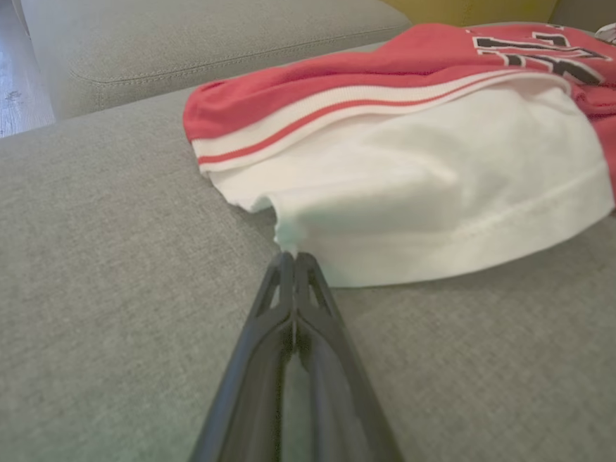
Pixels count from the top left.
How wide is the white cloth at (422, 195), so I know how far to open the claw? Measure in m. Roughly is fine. 0.06
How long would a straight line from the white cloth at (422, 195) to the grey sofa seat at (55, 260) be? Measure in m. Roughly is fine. 0.12
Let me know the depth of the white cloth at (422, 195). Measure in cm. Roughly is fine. 11
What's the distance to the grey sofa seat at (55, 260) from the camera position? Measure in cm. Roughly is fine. 12
